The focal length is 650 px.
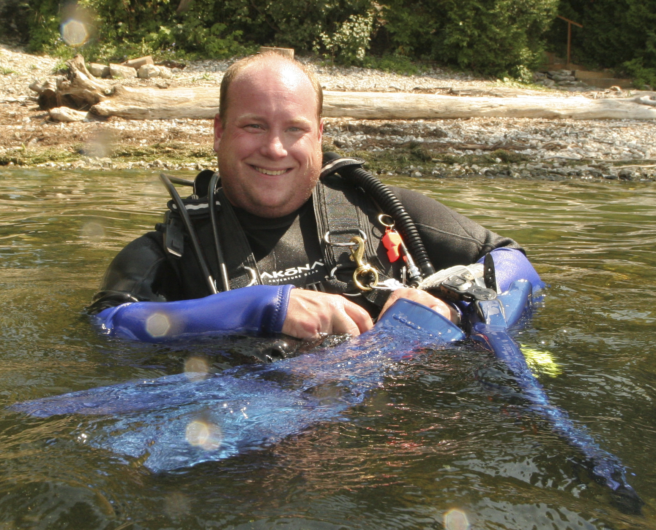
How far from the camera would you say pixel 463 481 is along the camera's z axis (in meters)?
1.48

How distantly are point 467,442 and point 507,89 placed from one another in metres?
12.7

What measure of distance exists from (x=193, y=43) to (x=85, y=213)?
12457mm

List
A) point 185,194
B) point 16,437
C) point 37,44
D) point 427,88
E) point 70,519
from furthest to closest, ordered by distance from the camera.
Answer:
point 37,44 → point 427,88 → point 185,194 → point 16,437 → point 70,519

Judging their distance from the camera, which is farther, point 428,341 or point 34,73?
point 34,73

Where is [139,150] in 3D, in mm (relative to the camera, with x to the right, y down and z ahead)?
(-2792, -1690, 9625)

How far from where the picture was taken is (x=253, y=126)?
2648 millimetres

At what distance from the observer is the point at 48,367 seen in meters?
2.29

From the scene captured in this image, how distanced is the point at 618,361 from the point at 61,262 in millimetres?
3369

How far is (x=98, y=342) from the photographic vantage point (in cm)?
249

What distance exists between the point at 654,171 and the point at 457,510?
27.9 ft

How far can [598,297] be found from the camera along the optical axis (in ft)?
10.8

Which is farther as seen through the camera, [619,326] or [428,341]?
[619,326]

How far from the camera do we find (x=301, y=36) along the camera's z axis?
55.6 ft

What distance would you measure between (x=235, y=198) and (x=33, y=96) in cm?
1068

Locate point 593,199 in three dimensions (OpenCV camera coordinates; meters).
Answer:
(2.82, -0.69, 6.89)

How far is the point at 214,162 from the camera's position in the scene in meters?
9.42

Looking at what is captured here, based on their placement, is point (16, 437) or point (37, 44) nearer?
point (16, 437)

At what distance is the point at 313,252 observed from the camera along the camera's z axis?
2.78 metres

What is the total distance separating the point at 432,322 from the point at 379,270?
52cm

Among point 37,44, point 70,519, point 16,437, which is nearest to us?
point 70,519

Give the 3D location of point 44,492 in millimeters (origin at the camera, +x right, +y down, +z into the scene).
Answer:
(-619, 496, 1417)

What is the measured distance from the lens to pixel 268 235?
9.14 feet
